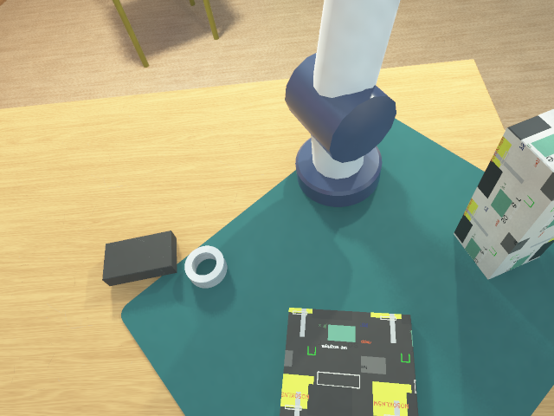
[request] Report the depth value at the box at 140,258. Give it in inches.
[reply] It's 20.5 in away.
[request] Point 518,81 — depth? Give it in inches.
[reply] About 64.3 in.
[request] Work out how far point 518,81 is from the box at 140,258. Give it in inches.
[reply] The distance is about 67.3 in.
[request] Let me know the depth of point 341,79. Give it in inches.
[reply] 16.1 in, roughly.
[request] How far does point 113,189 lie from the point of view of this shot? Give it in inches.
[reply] The depth is 24.5 in.
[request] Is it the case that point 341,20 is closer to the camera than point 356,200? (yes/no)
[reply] Yes.
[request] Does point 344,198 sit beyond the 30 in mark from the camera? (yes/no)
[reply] No.
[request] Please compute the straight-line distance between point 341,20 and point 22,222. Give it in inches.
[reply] The distance is about 21.4 in.
